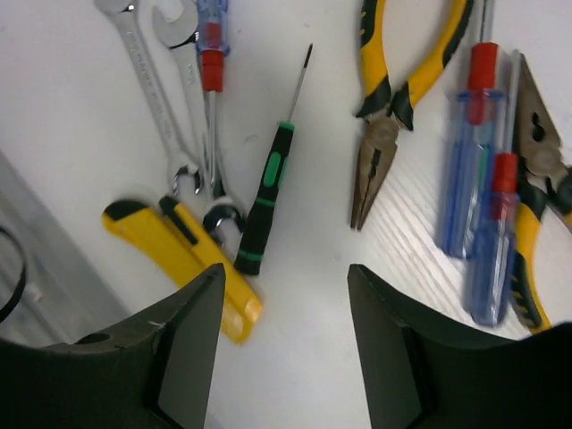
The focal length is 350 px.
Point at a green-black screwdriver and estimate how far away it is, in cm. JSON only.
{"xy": [269, 191], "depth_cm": 21.7}
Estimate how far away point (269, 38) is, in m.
0.21
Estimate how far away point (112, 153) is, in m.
0.24
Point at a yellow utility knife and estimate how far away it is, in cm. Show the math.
Pixel: (180, 269)
Edges: (171, 278), (209, 235)
Apparent span = sqrt((209 - 171)**2 + (278 - 235)**2) = 57 px
Actual span ~ 3.9 cm
Distance from the camera = focal length * actual span / apparent span = 350 * 3.9 / 57 = 23.9 cm
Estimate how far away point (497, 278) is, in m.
0.20
